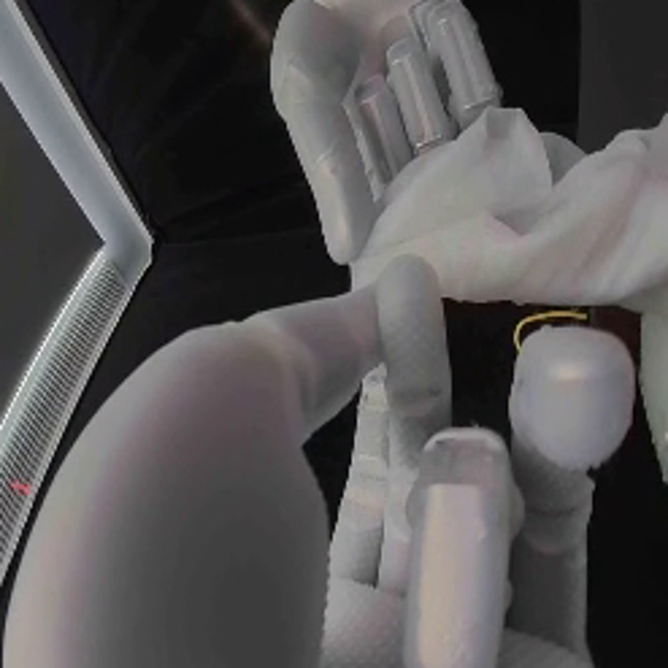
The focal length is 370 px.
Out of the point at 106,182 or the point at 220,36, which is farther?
the point at 106,182

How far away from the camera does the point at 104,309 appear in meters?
1.322

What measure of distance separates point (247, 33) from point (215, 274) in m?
0.636

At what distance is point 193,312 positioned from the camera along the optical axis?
1.176 meters

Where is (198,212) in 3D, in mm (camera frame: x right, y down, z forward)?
(-526, -399, 1373)

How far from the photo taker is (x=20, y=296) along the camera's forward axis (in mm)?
1015

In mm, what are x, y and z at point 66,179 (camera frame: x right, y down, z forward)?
(-1001, -516, 1142)

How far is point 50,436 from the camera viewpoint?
1111mm

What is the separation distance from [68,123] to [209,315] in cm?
88.5

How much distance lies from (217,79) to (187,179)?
14.64 inches

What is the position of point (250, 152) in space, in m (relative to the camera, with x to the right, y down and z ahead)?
(-0.266, -0.485, 1.149)

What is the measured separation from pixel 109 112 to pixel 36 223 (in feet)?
1.410

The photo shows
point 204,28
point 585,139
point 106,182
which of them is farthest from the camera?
point 106,182

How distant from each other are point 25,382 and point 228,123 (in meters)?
1.031

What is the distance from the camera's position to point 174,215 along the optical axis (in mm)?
1413

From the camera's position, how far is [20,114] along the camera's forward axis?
95.7 centimetres

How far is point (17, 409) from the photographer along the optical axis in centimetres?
100.3

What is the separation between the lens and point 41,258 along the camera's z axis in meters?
1.083

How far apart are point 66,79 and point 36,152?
27.2 cm

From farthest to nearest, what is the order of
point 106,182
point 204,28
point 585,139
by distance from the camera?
1. point 106,182
2. point 204,28
3. point 585,139

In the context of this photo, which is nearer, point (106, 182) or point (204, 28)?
point (204, 28)

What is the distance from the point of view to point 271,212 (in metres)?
1.232
